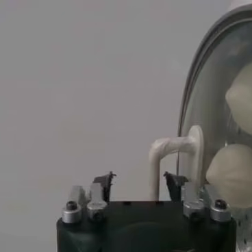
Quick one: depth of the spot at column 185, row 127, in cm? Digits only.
31.6
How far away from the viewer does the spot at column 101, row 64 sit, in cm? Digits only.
48.0
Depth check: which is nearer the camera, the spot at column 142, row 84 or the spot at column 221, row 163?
spot at column 221, row 163
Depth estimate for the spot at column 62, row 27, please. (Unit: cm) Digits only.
47.5
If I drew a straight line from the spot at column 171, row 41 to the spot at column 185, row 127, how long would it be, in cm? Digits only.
25.2
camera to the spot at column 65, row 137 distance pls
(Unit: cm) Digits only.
47.2
